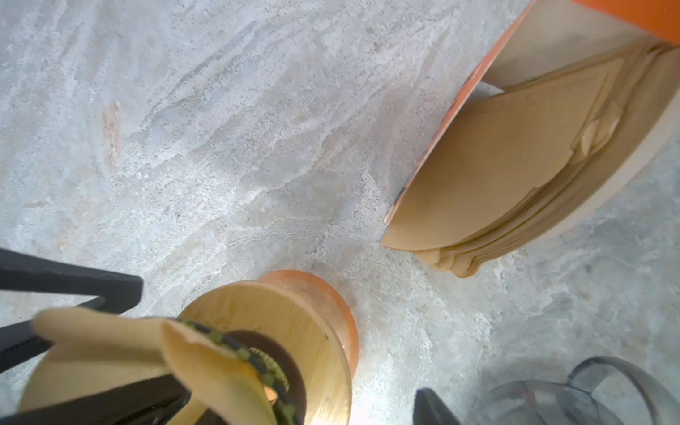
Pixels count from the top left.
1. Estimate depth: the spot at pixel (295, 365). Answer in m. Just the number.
0.134
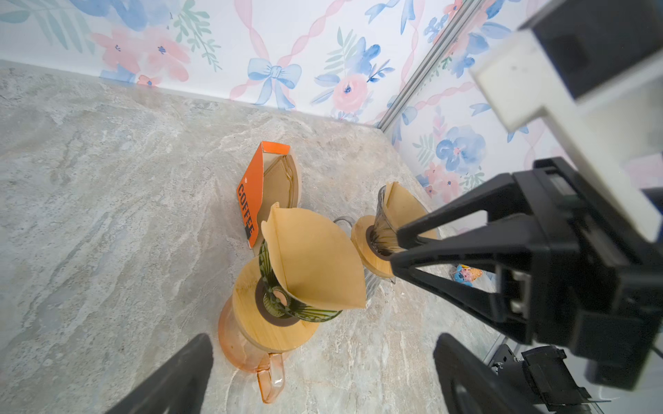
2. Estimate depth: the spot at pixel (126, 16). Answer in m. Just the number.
0.398
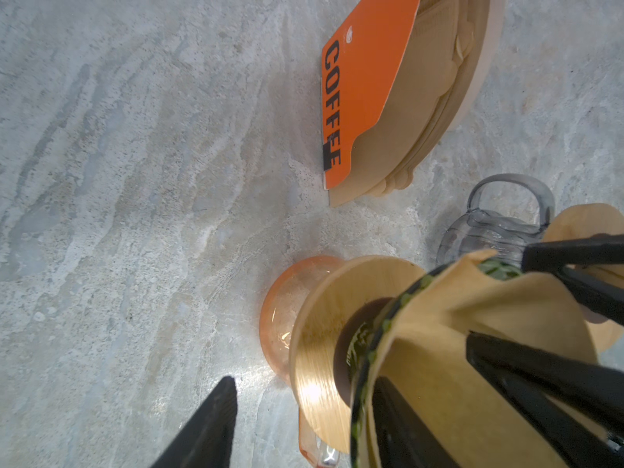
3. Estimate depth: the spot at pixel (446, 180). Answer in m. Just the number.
0.283
